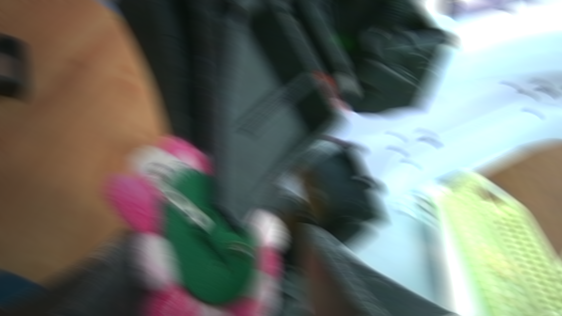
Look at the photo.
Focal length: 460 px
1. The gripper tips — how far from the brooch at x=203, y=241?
Approximately 1.4 centimeters
